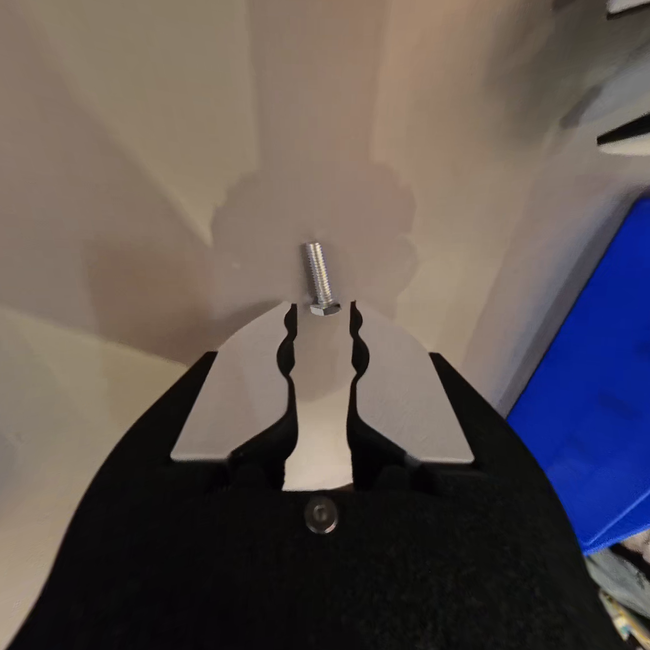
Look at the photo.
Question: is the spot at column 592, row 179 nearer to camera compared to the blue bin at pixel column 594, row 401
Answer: Yes.

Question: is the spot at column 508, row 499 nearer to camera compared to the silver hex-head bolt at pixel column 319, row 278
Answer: Yes.

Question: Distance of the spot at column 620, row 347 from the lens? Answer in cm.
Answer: 19.2

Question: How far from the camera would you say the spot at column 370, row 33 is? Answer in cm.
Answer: 10.6

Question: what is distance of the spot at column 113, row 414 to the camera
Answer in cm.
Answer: 15.7

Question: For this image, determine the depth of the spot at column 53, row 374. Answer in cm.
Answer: 13.6

